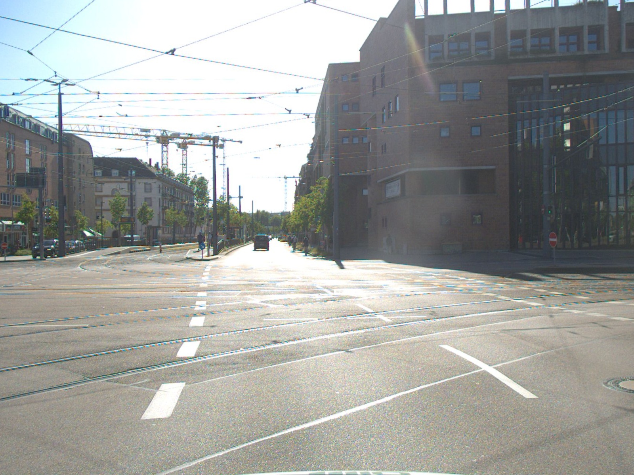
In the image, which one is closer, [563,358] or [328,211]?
[563,358]

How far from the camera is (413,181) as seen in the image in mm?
52337

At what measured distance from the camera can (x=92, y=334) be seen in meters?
10.7

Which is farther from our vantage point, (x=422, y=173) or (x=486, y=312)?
(x=422, y=173)

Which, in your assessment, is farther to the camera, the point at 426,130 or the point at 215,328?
the point at 426,130

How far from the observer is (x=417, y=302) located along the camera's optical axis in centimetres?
1491

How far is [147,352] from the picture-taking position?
30.1 ft

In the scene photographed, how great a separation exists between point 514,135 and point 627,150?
820 centimetres

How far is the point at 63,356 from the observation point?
8.94 m

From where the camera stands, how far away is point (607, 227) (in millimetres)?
46015

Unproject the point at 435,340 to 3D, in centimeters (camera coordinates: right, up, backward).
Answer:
(175, -145, -941)

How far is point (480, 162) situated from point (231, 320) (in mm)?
40968

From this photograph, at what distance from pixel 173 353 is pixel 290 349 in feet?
5.38

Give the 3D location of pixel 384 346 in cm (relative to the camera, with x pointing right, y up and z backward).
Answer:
(95, -146, -896)

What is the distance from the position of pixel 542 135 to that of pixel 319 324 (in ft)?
113

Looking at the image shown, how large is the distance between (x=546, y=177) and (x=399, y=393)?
126ft

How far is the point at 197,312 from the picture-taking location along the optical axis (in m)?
13.8

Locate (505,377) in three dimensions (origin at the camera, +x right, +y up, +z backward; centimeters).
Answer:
(197, -140, -668)

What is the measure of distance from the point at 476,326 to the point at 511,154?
4212 centimetres

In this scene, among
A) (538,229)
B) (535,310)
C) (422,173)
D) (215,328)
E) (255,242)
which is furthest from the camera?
(255,242)

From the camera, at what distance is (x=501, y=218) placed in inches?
1958

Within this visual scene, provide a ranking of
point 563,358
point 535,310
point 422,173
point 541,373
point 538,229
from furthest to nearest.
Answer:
point 422,173, point 538,229, point 535,310, point 563,358, point 541,373

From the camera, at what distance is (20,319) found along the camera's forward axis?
43.8 ft
